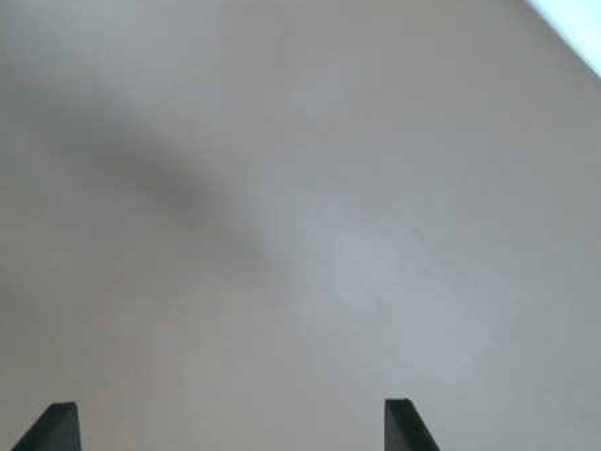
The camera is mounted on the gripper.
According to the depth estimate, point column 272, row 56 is forty-four centimetres from the camera.
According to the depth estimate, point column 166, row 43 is forty-three centimetres from the camera.
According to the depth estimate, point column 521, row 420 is forty-eight centimetres from the camera.
